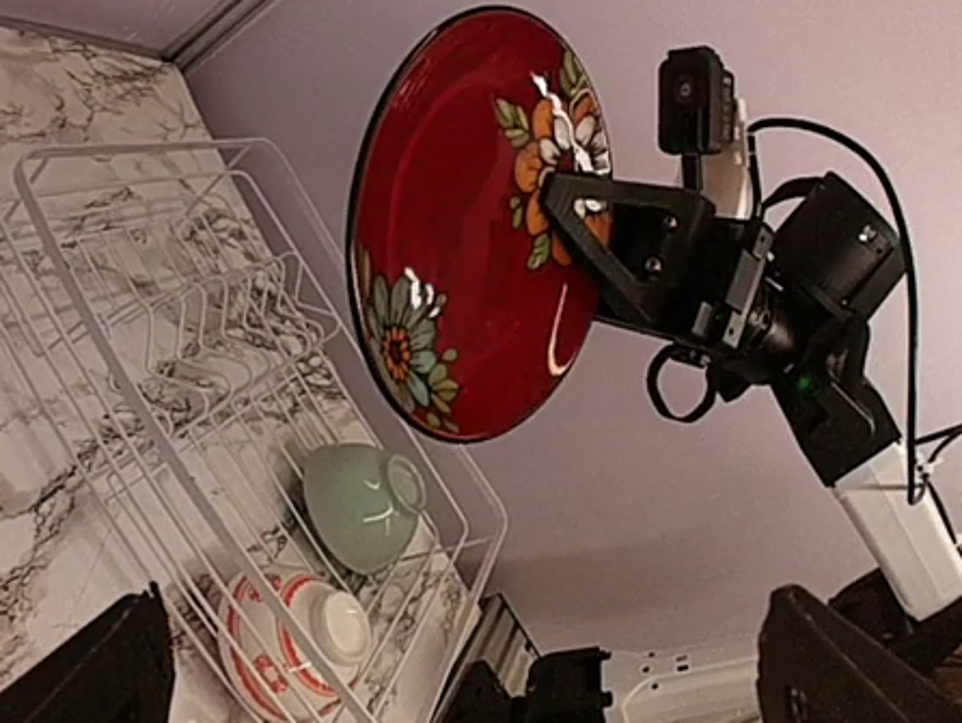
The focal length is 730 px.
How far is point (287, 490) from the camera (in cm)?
57.3
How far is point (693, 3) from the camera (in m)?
0.662
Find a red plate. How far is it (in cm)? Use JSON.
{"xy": [473, 307], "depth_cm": 27.4}
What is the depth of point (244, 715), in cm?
39.8
